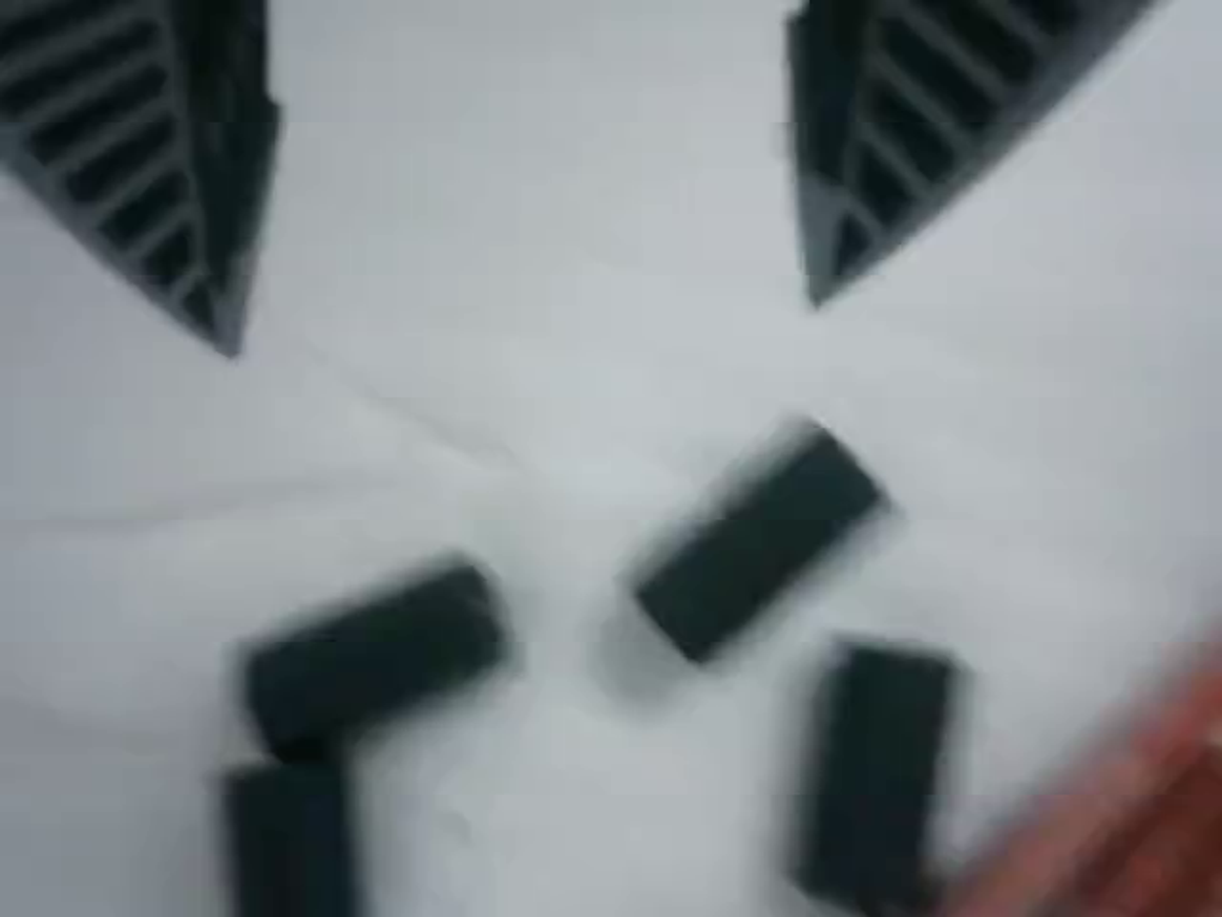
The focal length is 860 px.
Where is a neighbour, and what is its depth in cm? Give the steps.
Location: (869, 763)
Endpoints: (807, 773), (936, 788)
Apparent size = √((936 - 807)² + (788 - 773)²) = 130 px
True size ≈ 3.0 cm
Depth = focal length · true size / apparent size = 860 · 3.0 / 130 = 19.8 cm
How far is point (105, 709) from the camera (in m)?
0.28
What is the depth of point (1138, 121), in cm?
22.7
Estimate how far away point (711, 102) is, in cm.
24.4
